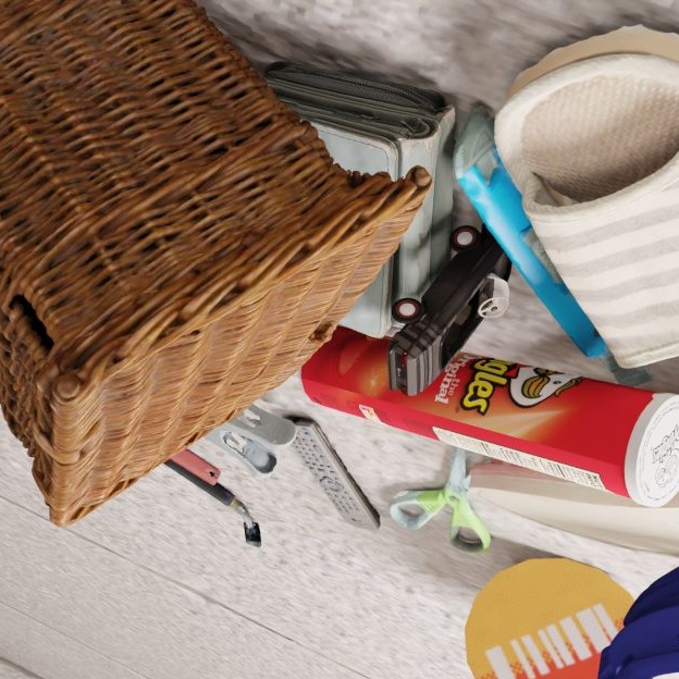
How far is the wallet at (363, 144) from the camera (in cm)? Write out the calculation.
Edges: (299, 64), (384, 336)
Actual size across the view ~ 13.8 cm
Size in pixels = sqrt((384 - 299)**2 + (336 - 64)**2) = 285 px
Focal length ~ 1000 px
Distance = focal length * actual size / size in pixels = 1000 * 13.8 / 285 = 48.4 cm
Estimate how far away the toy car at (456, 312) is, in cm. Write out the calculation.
Edges: (388, 380), (508, 259)
Actual size across the view ~ 8.0 cm
Size in pixels = sqrt((508 - 388)**2 + (380 - 259)**2) = 170 px
Distance = focal length * actual size / size in pixels = 1000 * 8.0 / 170 = 47.1 cm
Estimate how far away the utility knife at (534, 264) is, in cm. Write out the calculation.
Edges: (470, 111), (639, 385)
Actual size across the view ~ 15.1 cm
Size in pixels = sqrt((639 - 470)**2 + (385 - 111)**2) = 322 px
Distance = focal length * actual size / size in pixels = 1000 * 15.1 / 322 = 46.9 cm
